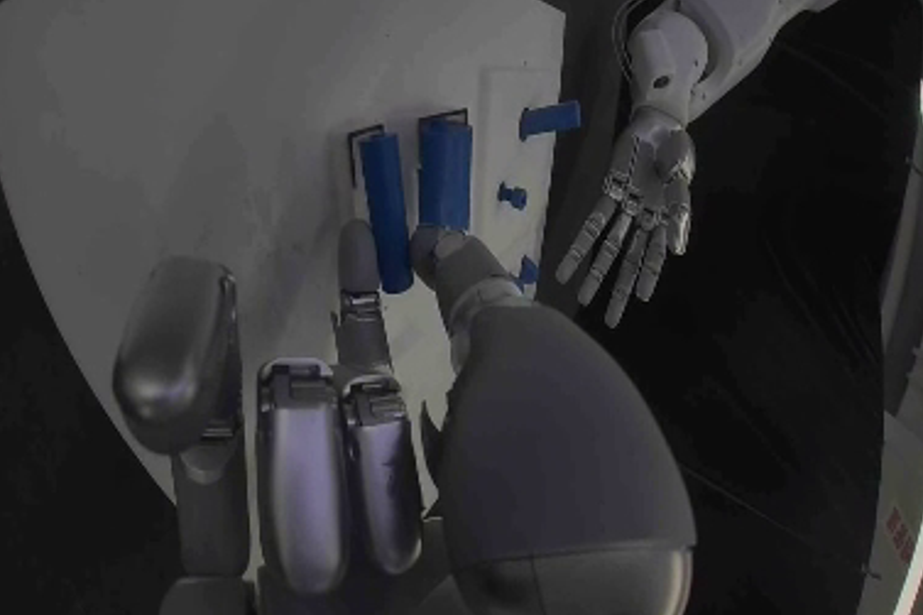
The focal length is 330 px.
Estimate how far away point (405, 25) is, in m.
0.136
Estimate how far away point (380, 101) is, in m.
0.141
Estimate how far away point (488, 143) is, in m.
0.214
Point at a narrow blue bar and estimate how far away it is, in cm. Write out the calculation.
Location: (441, 170)
Edges: (419, 171), (471, 171)
Size in the image = 471 - 419 = 52 px
True size: about 2.6 cm
Depth = focal length * true size / size in the image = 330 * 2.6 / 52 = 16.5 cm
